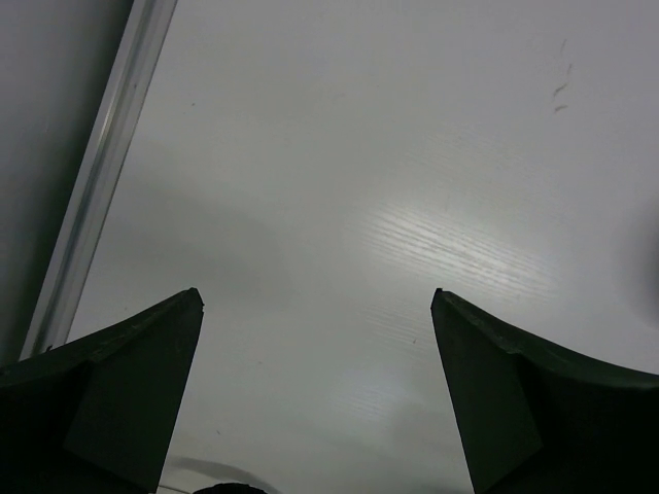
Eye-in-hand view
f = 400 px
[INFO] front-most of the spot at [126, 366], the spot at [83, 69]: The spot at [126, 366]
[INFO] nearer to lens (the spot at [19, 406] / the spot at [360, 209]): The spot at [19, 406]
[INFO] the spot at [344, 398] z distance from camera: 38.5 centimeters
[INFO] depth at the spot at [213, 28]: 34.3 centimeters
